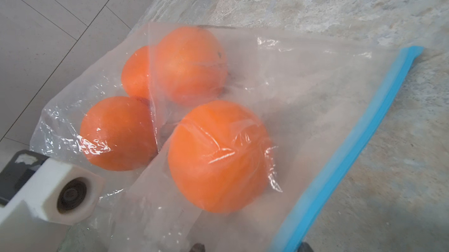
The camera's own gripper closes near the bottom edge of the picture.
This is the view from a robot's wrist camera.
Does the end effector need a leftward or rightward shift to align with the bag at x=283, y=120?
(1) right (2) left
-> 1
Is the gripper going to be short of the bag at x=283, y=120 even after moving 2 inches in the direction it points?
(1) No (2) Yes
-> 2
